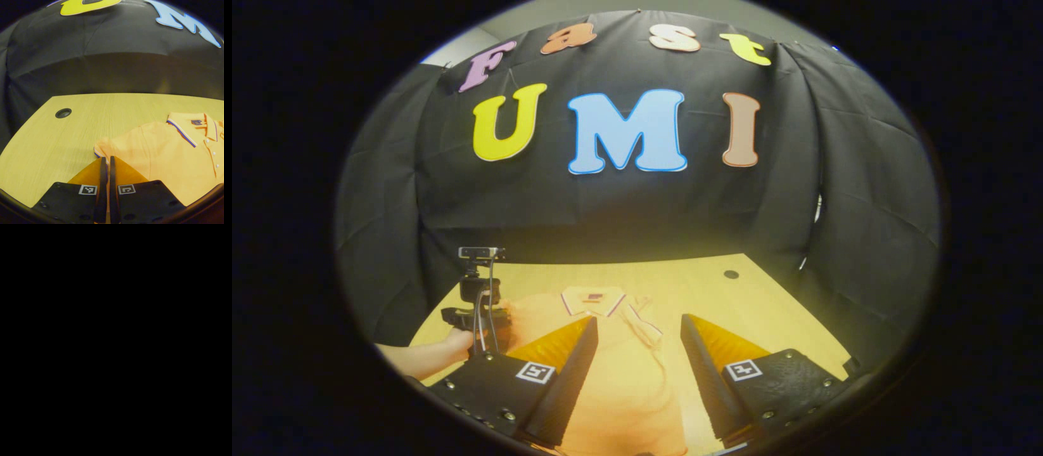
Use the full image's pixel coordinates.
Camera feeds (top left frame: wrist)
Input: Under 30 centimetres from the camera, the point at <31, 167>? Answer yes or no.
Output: yes
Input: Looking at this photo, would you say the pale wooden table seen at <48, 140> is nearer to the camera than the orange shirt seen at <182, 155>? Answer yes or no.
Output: no
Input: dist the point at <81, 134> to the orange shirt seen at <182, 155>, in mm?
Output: 227 millimetres
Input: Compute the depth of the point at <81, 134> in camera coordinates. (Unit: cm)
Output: 21 centimetres
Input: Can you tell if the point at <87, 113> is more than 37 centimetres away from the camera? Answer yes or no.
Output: no
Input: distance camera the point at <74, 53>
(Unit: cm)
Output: 31 centimetres
